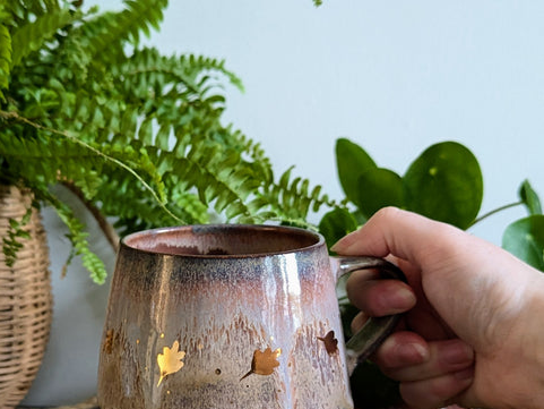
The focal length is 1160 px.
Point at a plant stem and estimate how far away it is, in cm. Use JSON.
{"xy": [96, 152], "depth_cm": 55.6}
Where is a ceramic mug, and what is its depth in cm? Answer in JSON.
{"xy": [230, 342], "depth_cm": 47.0}
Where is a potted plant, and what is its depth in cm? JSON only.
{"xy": [433, 199], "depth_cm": 61.0}
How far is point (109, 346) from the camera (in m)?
0.497
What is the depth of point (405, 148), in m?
0.717
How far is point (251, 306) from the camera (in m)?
0.471
